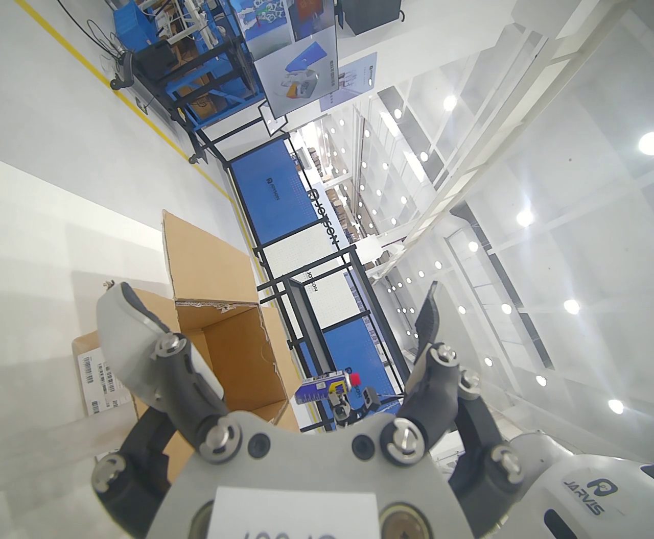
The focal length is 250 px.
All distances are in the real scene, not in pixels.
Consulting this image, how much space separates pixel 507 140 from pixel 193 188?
5298 mm

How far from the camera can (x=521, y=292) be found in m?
4.48

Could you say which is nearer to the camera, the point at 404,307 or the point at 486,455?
the point at 486,455

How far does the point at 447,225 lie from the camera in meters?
5.63

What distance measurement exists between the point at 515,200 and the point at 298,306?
4.98m

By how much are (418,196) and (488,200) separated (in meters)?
1.31

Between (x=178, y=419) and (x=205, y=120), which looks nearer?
(x=178, y=419)

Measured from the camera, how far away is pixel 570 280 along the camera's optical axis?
12.915ft

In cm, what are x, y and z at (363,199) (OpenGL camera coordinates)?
(121.7, 178.6, -586.3)

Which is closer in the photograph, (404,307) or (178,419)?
(178,419)

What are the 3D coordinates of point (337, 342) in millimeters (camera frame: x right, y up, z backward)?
(328, -877, -3141)

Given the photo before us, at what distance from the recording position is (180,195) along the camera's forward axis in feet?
6.88

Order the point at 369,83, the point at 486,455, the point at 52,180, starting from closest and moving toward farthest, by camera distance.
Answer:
the point at 486,455
the point at 52,180
the point at 369,83

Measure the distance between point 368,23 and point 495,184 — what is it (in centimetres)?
351.9

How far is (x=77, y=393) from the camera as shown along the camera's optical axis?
276 mm

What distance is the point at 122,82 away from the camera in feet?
5.46

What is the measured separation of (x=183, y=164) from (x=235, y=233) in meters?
0.99

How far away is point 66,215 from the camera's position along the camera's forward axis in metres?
0.36

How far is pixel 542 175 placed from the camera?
3985 mm

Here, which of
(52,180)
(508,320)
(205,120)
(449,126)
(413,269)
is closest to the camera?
(52,180)

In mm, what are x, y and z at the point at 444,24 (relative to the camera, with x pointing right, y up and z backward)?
(1692, 3201, -2859)

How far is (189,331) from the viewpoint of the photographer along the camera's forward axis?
55.5 cm

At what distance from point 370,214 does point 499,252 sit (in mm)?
2763
